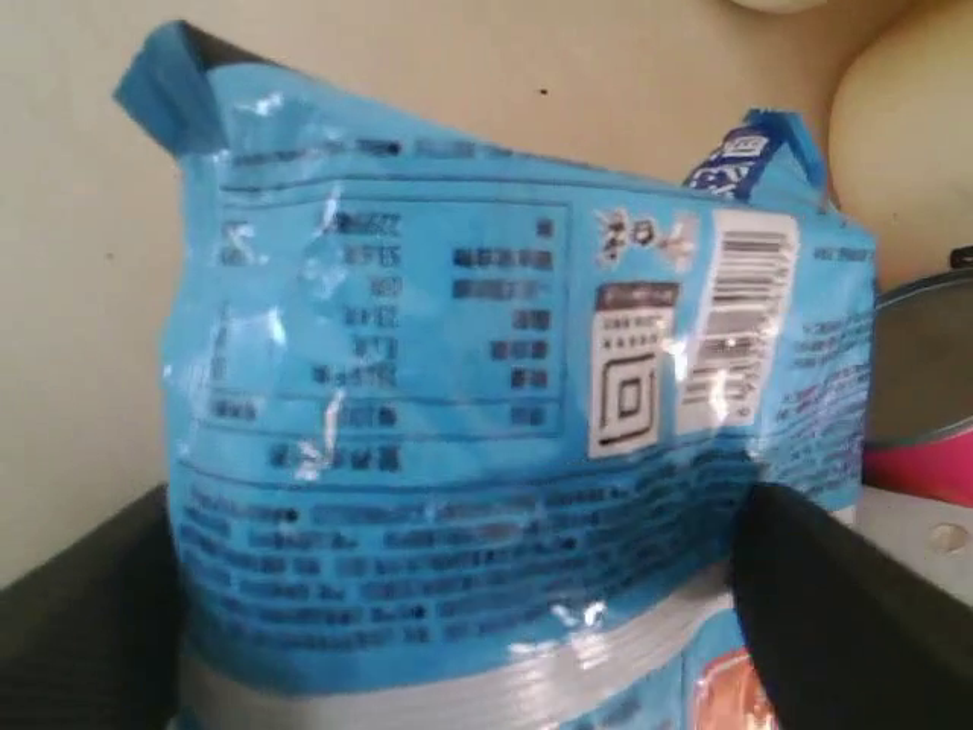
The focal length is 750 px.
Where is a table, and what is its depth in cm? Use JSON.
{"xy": [76, 303], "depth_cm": 12.3}
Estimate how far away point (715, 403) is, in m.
0.106
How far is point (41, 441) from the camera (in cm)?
11.8
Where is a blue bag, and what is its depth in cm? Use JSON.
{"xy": [455, 352], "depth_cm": 8.4}
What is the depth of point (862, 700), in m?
0.083
